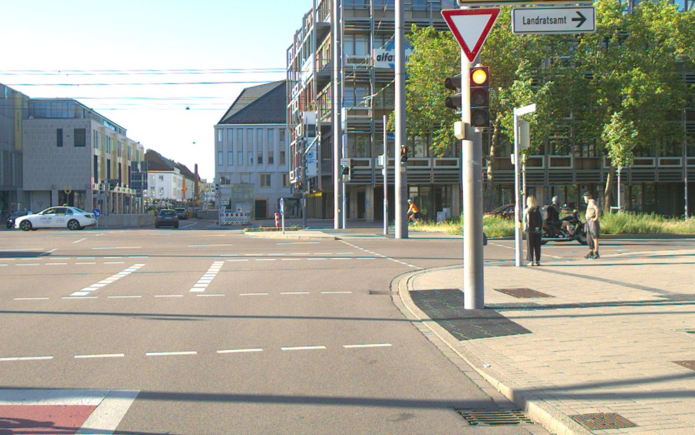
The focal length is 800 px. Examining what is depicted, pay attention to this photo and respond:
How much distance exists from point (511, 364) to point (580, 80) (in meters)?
56.1

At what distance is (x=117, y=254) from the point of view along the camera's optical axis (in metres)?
22.5

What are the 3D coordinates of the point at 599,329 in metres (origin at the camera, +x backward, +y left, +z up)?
(-9.22, -2.85, -1.21)

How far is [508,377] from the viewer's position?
7.03 meters

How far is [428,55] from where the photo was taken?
56.4 meters

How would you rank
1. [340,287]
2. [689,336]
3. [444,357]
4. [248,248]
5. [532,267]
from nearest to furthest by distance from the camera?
[444,357]
[689,336]
[340,287]
[532,267]
[248,248]

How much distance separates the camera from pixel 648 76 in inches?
2285

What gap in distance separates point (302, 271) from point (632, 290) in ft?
23.0

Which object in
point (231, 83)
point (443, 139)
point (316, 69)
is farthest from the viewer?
point (316, 69)

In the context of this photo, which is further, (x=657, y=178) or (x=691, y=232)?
(x=657, y=178)

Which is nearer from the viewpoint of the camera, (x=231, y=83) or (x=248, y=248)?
(x=248, y=248)

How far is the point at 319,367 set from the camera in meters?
7.49

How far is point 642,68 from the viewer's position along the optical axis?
58524 millimetres

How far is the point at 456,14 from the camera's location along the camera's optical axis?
37.0ft

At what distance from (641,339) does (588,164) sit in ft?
212

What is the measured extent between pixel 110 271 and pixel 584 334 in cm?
1134

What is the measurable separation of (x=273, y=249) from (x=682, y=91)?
48.0 metres

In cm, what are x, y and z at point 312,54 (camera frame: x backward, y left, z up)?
(-6664, 299, 1304)

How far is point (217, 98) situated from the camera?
33819 mm

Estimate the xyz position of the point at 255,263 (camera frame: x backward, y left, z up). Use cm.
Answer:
(-1947, 226, -107)

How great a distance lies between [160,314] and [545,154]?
6143 cm

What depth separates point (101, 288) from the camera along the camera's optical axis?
44.8ft

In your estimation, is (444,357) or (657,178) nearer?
(444,357)
